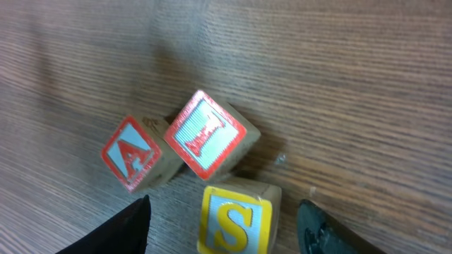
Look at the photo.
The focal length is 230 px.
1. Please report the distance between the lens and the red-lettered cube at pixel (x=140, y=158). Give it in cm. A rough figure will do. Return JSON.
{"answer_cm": 11}
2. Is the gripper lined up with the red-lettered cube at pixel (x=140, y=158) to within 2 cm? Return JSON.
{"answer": false}
